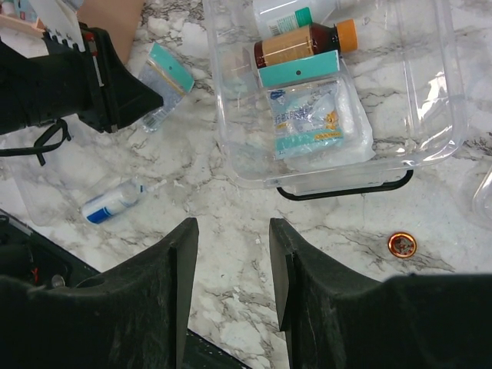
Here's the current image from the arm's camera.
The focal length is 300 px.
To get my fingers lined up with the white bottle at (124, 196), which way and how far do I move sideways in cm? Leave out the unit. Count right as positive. -15.4
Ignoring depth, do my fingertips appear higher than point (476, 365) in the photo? yes
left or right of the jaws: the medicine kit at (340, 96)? right
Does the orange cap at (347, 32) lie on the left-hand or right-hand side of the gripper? right
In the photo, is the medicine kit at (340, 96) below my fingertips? no
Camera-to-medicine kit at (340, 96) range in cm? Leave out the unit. 30.1
